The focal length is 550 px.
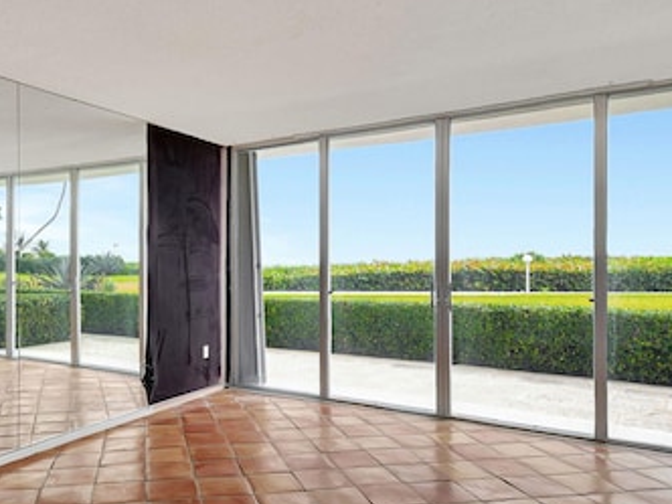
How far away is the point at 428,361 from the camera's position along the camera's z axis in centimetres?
483

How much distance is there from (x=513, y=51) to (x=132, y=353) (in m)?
3.57

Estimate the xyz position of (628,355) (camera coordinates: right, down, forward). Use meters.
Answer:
(1.93, 0.71, 4.27)

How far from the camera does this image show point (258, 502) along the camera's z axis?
2864mm

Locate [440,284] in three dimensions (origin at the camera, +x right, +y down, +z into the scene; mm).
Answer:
(786, 261, 4720)

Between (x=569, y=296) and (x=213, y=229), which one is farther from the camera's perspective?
(x=213, y=229)

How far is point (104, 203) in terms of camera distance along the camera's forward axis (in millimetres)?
4447

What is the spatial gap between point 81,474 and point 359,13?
2975 millimetres

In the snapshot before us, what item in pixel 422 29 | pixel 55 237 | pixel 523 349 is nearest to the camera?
pixel 422 29

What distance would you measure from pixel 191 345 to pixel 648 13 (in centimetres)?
403

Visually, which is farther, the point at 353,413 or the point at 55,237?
the point at 353,413

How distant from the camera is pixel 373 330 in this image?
504 cm

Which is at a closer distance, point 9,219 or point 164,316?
point 9,219

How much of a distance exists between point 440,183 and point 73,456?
11.3ft

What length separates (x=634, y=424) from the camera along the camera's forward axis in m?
4.26

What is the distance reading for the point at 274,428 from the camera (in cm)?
423

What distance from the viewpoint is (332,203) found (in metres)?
5.19

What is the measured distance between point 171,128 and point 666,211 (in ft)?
12.3

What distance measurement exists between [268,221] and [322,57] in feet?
8.08

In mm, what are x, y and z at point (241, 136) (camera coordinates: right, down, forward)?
(-916, -1094, 5131)

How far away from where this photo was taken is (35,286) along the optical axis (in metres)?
3.58

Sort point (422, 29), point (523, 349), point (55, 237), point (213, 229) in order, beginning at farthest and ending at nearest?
1. point (213, 229)
2. point (523, 349)
3. point (55, 237)
4. point (422, 29)

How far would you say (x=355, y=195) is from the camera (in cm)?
510
